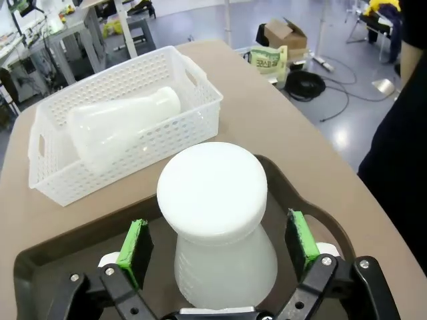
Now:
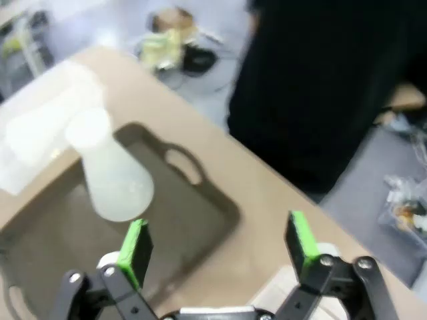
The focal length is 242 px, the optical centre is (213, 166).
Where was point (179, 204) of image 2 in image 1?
hidden
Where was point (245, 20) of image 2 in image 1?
[356, 52]
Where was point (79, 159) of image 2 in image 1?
hidden
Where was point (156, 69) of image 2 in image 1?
hidden
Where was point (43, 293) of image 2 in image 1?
out of view
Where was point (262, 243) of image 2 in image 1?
out of view
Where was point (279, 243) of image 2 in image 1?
out of view
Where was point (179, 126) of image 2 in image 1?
[316, 175]
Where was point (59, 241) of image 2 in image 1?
hidden
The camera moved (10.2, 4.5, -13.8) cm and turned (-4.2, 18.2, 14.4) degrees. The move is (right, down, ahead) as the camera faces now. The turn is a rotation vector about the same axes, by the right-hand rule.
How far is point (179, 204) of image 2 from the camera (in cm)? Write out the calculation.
In image 1: hidden, so can't triangulate
Estimated depth ≈ 38.0 cm
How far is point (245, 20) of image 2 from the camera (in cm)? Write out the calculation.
In image 1: (356, 52)
Lens distortion: too large to triangulate
Estimated depth ≈ 248.4 cm
